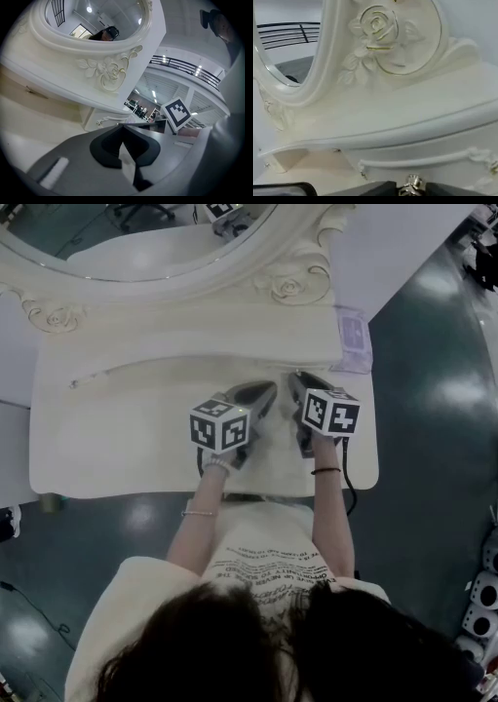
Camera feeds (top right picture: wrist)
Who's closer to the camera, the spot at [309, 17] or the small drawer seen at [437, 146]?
small drawer seen at [437, 146]

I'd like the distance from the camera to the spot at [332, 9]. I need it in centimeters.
22.2

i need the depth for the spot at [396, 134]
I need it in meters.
0.093

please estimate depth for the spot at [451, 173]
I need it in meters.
0.092

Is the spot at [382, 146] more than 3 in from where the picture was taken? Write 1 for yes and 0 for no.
1

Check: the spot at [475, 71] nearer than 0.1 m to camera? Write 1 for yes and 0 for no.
0

